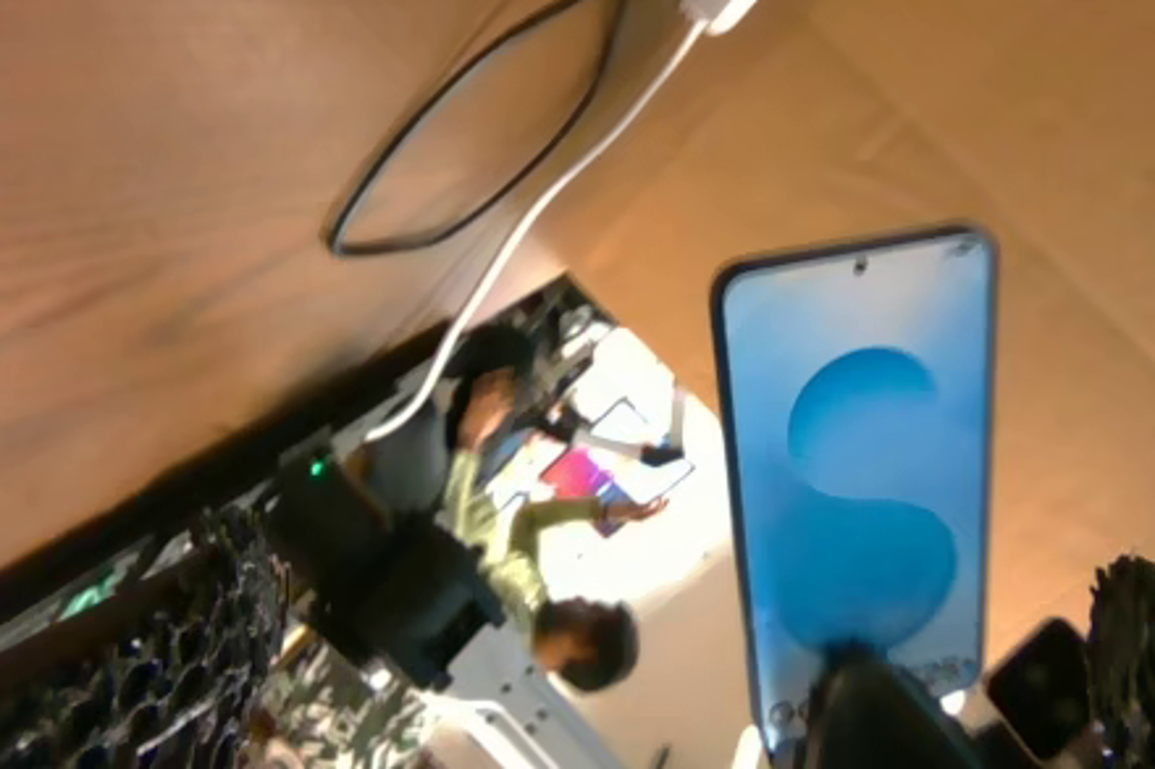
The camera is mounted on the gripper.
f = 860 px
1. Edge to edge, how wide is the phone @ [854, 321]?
I'd say 7.5 centimeters.
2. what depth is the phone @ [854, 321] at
The camera is 22.4 centimeters from the phone @ [854, 321].
